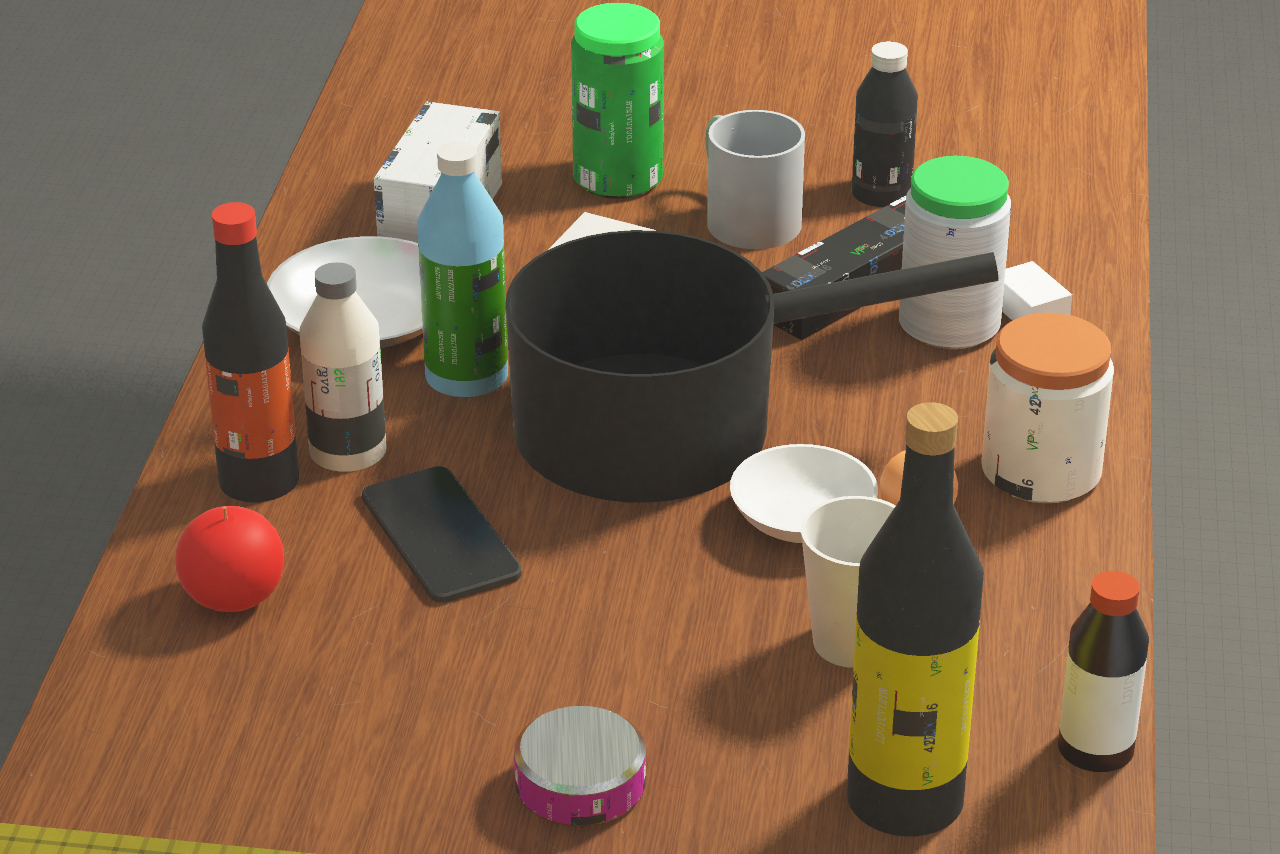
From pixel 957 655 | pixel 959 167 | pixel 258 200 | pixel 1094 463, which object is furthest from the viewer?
pixel 258 200

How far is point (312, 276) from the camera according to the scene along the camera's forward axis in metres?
2.340

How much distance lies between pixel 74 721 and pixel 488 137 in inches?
28.34

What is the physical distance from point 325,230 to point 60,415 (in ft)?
4.046

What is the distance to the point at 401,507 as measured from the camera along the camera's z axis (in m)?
2.097

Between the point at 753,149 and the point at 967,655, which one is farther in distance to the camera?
the point at 753,149

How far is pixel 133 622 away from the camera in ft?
6.571

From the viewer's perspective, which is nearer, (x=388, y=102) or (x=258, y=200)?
(x=388, y=102)

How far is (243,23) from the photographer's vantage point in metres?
4.418

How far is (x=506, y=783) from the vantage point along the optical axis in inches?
73.54

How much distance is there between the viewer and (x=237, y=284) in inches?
79.62

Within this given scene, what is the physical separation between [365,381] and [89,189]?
2009 mm

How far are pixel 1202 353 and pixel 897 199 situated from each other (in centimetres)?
132.0

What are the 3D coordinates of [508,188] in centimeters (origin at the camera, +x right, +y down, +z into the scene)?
(-11.4, -20.7, 248.5)

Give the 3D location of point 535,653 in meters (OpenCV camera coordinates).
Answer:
(-0.072, 0.156, 1.975)

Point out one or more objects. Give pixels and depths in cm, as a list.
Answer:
- mug [755, 178]: 236.4 cm
- bowl [795, 485]: 212.2 cm

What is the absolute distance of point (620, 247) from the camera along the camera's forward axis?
7.260 feet

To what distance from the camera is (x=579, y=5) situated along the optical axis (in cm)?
276.6
